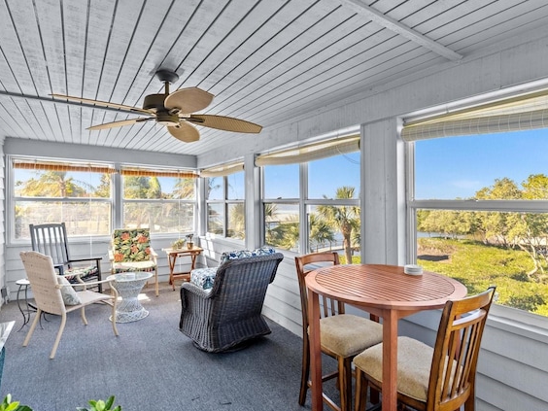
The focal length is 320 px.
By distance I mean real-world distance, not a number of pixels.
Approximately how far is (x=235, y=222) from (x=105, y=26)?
3891 mm

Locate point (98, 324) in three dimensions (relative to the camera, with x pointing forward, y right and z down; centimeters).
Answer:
(392, -211, 143)

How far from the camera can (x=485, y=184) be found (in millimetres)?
2051

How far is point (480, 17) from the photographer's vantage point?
5.14ft

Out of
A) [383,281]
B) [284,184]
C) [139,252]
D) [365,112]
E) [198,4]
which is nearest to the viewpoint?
[198,4]

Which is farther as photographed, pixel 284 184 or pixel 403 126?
pixel 284 184

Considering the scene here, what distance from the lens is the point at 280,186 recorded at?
13.6 ft

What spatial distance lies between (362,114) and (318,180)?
3.29ft

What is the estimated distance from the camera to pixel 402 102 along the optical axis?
242 centimetres

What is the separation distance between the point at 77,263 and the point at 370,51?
5.31m

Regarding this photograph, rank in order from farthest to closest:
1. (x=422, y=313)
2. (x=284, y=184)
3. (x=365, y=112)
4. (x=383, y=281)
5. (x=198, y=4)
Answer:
(x=284, y=184)
(x=365, y=112)
(x=422, y=313)
(x=383, y=281)
(x=198, y=4)

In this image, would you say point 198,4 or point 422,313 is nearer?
point 198,4

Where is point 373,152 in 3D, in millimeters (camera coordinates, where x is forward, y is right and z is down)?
(2674, 860, -461)

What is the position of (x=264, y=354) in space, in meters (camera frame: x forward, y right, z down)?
(3.08, -0.08, 1.44)

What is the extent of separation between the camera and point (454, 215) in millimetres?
2228

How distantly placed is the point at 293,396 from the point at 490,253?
1742mm

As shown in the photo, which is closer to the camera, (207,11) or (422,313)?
(207,11)

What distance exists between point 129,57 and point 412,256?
2.53 meters

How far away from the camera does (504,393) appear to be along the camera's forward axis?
1.84 m

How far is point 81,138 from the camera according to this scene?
486 cm

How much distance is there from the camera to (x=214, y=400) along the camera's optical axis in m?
2.36

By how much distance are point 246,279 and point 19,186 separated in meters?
4.38

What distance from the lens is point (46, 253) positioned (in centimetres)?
465
